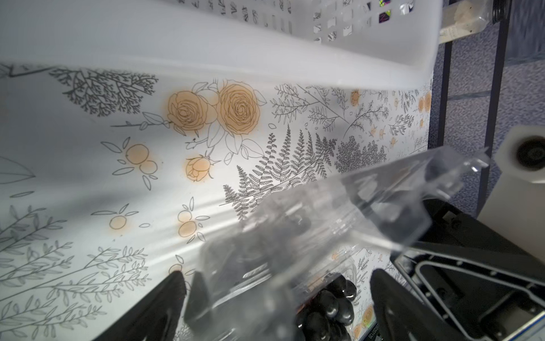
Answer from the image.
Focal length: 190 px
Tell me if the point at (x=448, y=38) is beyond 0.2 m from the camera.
Yes.

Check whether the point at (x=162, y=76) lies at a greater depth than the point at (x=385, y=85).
Yes.

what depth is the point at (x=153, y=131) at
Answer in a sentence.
The camera is 0.127 m from the point at (x=153, y=131).

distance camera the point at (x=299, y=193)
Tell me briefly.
Roughly 0.214 m.

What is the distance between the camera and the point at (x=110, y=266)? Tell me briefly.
Roughly 0.121 m from the viewpoint.

